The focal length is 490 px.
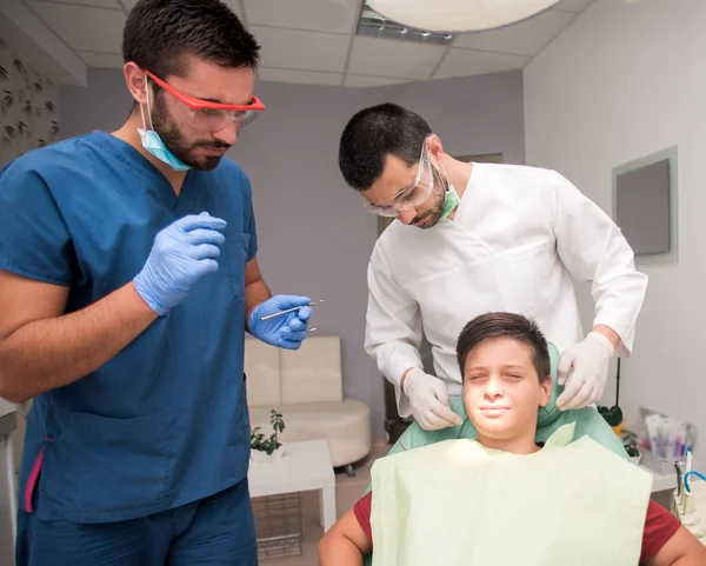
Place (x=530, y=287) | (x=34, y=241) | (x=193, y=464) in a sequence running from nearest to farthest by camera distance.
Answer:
(x=34, y=241)
(x=193, y=464)
(x=530, y=287)

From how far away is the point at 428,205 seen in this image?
4.30 ft

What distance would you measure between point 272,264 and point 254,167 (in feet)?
2.65

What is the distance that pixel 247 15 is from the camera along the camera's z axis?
3.10 metres

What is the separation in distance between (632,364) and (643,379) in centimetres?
11

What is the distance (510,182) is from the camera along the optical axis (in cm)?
139

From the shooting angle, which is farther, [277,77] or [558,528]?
[277,77]

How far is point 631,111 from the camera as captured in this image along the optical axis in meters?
2.76

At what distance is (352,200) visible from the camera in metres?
4.16

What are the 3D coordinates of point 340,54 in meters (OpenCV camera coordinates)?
(-0.09, -1.68, 3.59)

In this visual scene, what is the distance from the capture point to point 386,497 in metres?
1.08

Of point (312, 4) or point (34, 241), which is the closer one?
point (34, 241)

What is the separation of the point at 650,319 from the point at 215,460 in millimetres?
2477

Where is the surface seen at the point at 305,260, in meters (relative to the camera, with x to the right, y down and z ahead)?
(-0.40, -0.19, 4.11)

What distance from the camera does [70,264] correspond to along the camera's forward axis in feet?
3.10

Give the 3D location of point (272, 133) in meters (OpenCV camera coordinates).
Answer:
(-0.67, -1.24, 4.05)

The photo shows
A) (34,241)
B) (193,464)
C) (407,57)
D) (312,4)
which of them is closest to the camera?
(34,241)

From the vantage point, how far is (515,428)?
3.76 feet

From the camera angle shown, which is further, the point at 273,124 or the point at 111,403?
the point at 273,124

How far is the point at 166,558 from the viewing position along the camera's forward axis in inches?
43.3

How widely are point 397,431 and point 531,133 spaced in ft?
8.79

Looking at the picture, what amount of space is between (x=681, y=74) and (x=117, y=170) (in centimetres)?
263

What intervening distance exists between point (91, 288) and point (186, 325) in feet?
0.67
